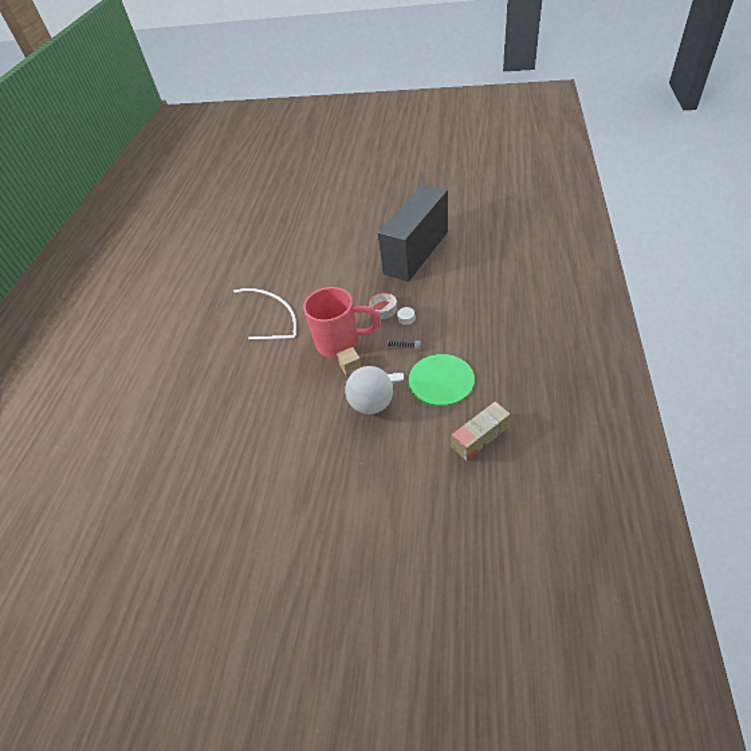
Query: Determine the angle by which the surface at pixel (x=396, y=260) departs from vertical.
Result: 0 degrees
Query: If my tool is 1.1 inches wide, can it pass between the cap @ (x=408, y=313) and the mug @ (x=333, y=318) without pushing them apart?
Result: Yep
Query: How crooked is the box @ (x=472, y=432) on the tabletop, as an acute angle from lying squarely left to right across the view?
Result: 38 degrees
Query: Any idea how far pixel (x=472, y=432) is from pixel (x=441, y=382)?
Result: 4.5 inches
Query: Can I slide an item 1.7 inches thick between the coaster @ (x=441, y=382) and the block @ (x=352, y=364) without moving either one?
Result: Yep
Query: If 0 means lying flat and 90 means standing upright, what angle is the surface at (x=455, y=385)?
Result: 0 degrees
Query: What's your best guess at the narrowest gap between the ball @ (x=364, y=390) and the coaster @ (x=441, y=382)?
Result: 1.4 inches
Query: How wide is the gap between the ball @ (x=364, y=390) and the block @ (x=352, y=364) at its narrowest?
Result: 1.4 inches
